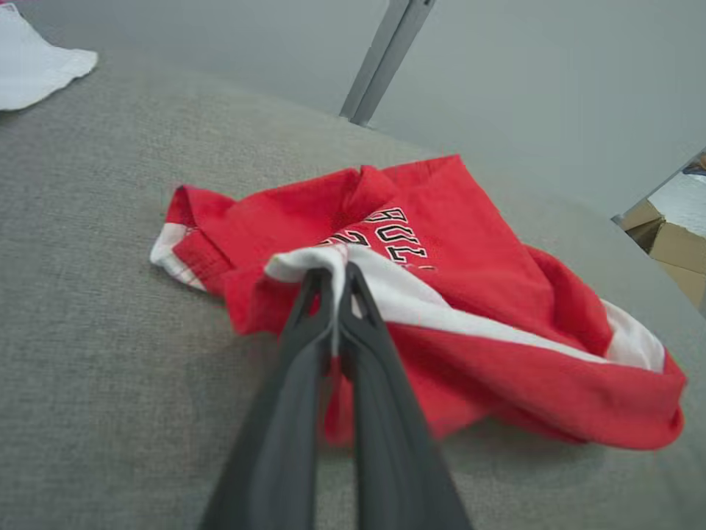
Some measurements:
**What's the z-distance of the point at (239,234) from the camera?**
About 0.178 meters.

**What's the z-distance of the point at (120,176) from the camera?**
About 0.183 meters.

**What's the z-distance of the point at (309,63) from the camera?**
About 0.586 meters.

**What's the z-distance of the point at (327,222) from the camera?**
About 0.209 meters.

